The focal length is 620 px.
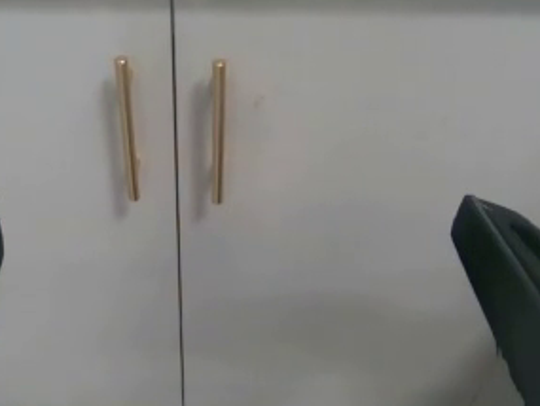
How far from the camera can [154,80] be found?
1.820 feet

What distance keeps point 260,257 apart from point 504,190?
26.2 cm

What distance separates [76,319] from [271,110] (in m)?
0.393

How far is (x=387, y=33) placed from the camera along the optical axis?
540 mm

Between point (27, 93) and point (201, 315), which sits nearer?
point (27, 93)

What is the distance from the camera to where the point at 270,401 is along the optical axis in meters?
0.915

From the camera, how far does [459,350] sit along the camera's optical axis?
2.759 feet

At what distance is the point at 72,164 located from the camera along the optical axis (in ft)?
1.997

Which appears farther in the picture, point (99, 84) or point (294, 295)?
point (294, 295)

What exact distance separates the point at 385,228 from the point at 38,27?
1.332 ft

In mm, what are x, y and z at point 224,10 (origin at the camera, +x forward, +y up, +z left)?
(516, 157, 39)

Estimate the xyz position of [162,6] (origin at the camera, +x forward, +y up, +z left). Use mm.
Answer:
(510, 160, 90)

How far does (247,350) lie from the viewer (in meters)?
0.827

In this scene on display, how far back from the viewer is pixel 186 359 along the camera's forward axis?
0.839 m

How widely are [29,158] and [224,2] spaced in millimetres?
252

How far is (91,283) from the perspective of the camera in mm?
727

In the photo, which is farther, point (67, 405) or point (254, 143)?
point (67, 405)

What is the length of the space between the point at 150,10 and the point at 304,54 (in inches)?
5.32

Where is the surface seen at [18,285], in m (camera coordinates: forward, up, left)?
(0.722, -0.101, 0.311)

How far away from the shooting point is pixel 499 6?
0.530 metres

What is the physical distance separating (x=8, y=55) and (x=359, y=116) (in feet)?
1.056

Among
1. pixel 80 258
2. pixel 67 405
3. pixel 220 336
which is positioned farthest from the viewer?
pixel 67 405

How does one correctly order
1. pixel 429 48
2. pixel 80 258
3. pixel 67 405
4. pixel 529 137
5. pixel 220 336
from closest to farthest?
pixel 429 48 → pixel 529 137 → pixel 80 258 → pixel 220 336 → pixel 67 405
